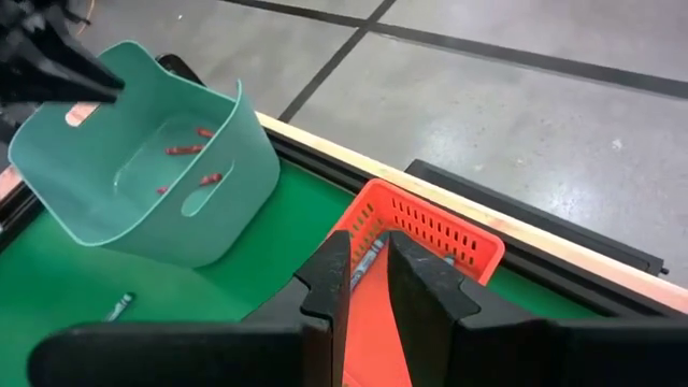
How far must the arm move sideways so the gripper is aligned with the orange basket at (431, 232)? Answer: right by 2.4 inches
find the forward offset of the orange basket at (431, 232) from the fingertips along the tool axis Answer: around 5.9 inches
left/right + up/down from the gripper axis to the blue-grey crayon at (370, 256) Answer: right by 0.5 inches, down by 4.0 inches
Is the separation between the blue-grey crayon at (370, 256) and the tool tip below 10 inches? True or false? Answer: true
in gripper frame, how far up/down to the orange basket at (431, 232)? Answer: down by 2.8 inches
